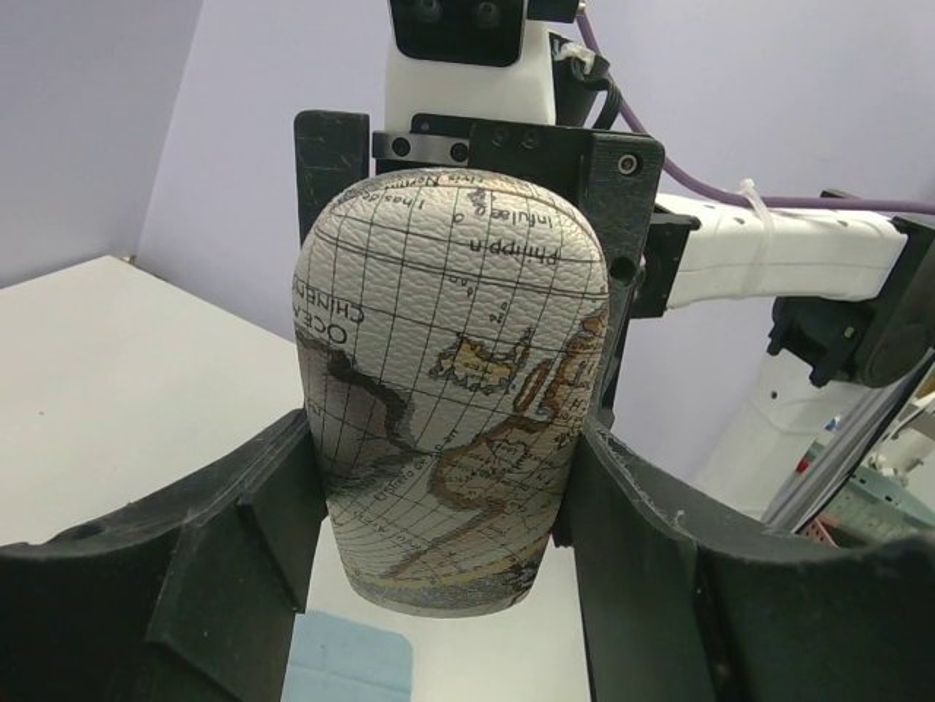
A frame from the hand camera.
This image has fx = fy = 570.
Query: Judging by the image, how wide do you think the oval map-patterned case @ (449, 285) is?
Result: I'd estimate 5.8cm.
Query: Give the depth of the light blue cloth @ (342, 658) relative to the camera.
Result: Depth: 42.6cm.
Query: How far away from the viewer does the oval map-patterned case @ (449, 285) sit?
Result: It's about 9.8cm away.
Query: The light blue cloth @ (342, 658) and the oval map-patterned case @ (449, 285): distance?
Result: Approximately 41.7cm.
